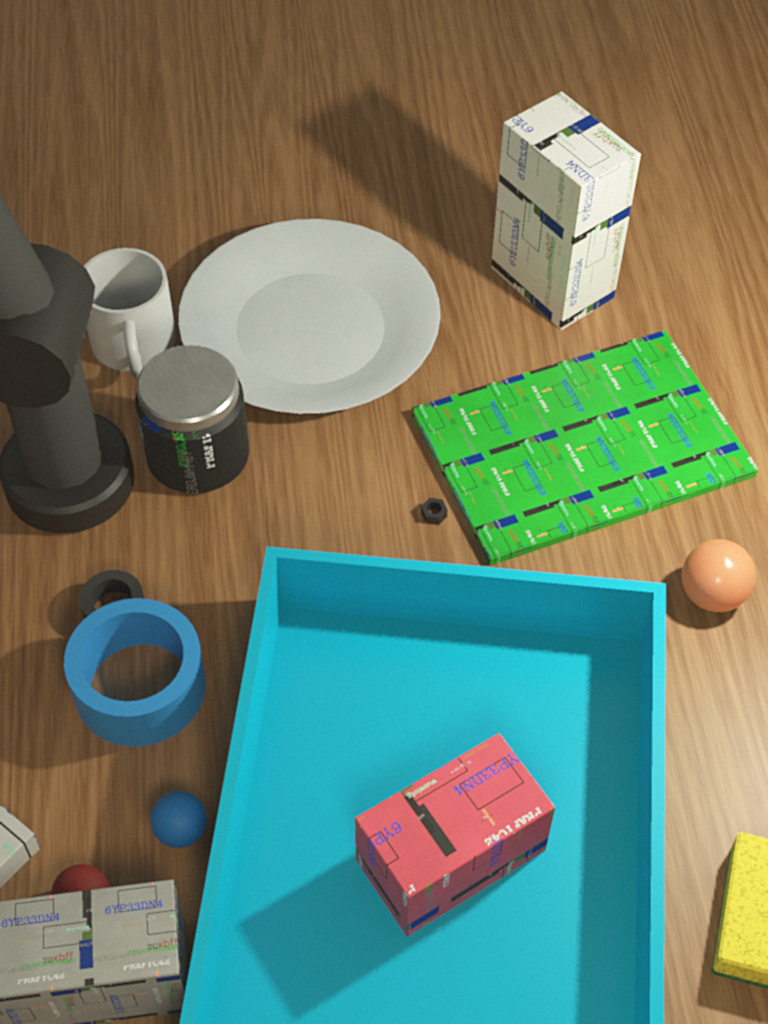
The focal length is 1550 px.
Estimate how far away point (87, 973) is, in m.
0.98
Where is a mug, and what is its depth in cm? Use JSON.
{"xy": [136, 326], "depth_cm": 132.6}
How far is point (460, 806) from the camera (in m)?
1.05
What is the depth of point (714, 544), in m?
1.20
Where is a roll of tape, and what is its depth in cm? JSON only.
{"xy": [118, 635], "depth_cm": 119.1}
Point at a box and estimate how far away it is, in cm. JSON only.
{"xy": [453, 833], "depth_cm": 103.9}
